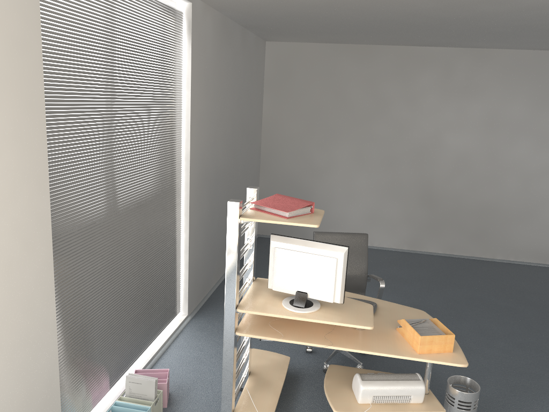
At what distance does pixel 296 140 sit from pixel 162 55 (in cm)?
371

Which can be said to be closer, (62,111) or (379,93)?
(62,111)

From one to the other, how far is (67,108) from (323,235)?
2348 millimetres

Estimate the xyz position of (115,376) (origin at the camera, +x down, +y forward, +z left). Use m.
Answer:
(1.23, 3.44, 1.15)

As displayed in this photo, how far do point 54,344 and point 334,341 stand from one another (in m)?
1.60

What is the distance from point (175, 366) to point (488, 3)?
3835 millimetres

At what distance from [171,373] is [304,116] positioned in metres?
4.49

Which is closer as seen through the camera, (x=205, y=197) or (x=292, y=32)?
(x=205, y=197)

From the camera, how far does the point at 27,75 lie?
2.18 m

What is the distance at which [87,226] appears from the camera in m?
2.91

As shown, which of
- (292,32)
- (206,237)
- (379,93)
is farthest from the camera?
(379,93)

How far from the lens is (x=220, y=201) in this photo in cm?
545

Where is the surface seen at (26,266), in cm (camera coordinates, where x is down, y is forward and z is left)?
(29, 229, 120)

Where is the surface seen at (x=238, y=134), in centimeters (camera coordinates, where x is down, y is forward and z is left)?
(-90, 598, 45)

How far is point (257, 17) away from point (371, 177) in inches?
122

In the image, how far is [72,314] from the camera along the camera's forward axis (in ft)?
9.30

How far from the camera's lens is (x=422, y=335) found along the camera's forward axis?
9.54 ft

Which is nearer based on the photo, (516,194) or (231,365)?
(231,365)

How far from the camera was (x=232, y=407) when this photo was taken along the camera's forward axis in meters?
3.12

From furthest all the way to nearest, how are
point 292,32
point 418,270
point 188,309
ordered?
point 418,270
point 292,32
point 188,309

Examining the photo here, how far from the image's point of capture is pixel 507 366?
13.6 ft

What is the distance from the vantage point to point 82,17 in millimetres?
2662

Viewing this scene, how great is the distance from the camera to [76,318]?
288 centimetres
